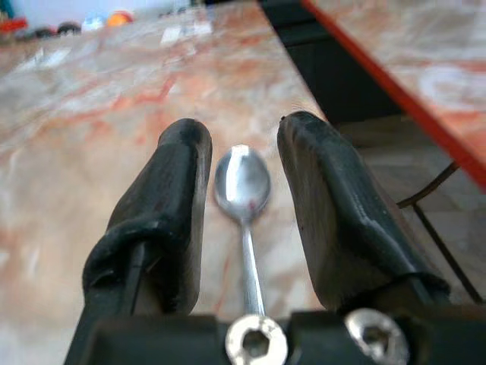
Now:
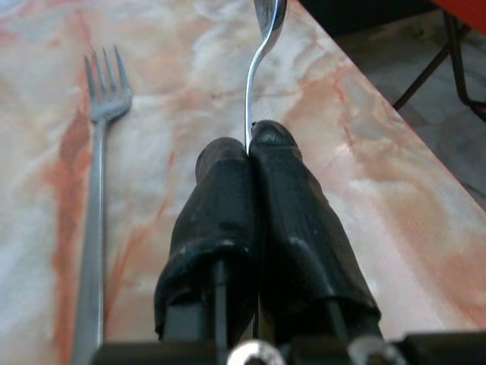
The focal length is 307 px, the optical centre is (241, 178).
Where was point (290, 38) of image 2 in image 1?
hidden
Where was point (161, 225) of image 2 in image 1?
hidden
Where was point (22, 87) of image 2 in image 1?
[107, 173]
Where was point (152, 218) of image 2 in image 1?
hidden
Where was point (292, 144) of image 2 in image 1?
on the gripper
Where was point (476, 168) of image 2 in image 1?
out of view
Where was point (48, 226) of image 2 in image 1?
hidden
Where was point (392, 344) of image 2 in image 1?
on the gripper
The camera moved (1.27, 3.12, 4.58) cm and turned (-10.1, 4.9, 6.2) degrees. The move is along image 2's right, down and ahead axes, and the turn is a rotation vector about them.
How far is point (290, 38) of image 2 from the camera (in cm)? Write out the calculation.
Same point in image 1: hidden, so can't triangulate
Depth ≈ 21.0 cm
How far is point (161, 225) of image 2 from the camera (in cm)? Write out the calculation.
Same point in image 1: hidden, so can't triangulate
Depth ≈ 12.3 cm
